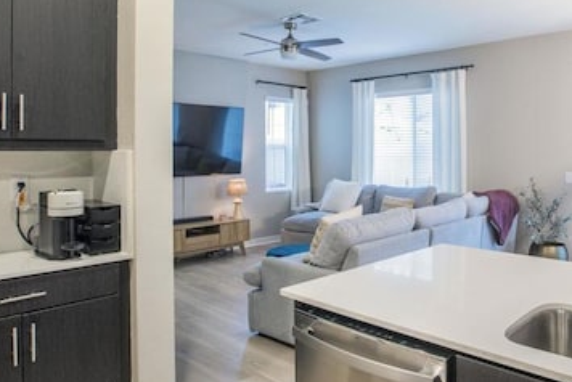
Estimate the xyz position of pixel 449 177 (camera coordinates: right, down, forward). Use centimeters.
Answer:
(208, -17, 576)

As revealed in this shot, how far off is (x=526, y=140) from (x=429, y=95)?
1.50 m

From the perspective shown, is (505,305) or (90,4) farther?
(90,4)

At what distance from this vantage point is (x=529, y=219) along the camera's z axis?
197 inches

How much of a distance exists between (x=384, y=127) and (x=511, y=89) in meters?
1.94

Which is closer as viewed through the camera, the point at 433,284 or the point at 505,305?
the point at 505,305

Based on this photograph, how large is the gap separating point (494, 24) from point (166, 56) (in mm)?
3582

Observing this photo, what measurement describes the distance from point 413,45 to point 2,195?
14.9 feet

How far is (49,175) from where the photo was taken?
9.00 feet

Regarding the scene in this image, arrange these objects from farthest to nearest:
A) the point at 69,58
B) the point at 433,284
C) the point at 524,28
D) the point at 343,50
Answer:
the point at 343,50 > the point at 524,28 > the point at 69,58 > the point at 433,284

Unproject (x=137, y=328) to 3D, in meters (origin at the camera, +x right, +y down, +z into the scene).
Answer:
(-0.67, 0.63, 2.46)

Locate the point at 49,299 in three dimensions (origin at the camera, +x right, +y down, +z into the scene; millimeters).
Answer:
(-972, 448, 2284)

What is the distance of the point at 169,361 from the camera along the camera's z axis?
2568mm

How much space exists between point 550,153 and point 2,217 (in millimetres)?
4781

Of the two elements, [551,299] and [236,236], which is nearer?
[551,299]

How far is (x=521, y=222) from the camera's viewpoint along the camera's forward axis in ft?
16.7

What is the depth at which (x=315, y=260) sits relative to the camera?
328 cm

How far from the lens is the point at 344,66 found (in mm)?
7030

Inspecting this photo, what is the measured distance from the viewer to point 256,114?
23.0 ft

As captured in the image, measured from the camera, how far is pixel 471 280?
1.69 metres

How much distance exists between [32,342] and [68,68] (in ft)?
3.96

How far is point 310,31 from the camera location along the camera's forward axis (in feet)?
16.6

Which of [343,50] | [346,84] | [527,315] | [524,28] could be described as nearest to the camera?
[527,315]
